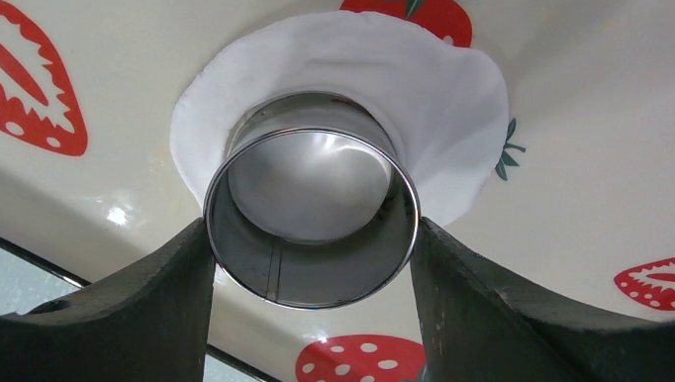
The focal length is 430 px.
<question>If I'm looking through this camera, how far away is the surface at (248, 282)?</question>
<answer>It's roughly 139 mm from the lens.</answer>
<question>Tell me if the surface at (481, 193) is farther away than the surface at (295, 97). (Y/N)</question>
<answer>Y</answer>
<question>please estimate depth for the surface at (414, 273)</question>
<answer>About 136 mm from the camera.</answer>
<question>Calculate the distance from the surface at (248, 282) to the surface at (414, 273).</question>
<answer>Roughly 53 mm.</answer>
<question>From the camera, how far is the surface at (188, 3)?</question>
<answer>I'd say 127 mm.</answer>
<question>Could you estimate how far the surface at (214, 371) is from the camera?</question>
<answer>The camera is 220 mm from the surface at (214, 371).</answer>
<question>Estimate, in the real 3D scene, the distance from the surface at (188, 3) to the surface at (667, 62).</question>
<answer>It comes to 155 mm.</answer>
